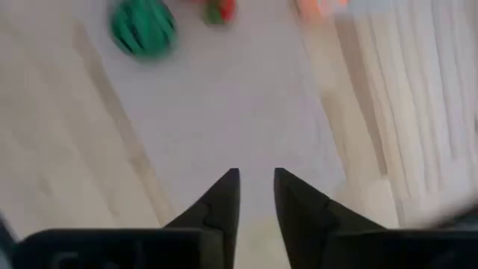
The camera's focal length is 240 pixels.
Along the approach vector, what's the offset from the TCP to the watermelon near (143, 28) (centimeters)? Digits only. 13.9
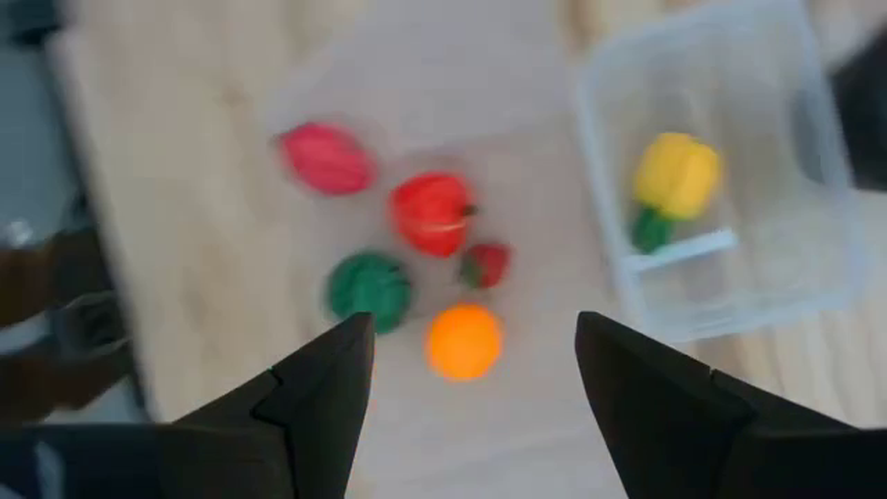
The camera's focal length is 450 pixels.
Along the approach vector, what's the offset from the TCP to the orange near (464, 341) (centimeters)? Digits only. 17.2
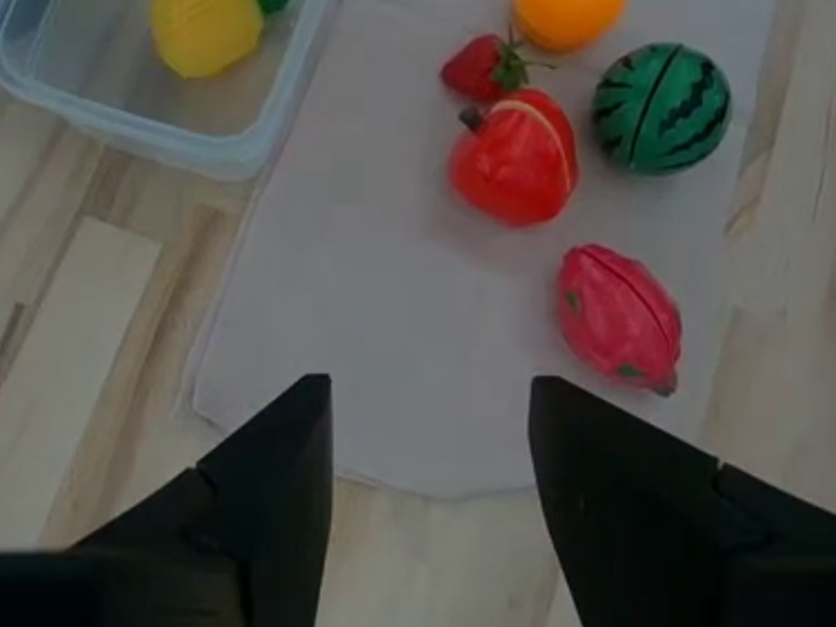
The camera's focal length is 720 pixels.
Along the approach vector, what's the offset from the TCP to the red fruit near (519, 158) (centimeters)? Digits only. 22.9
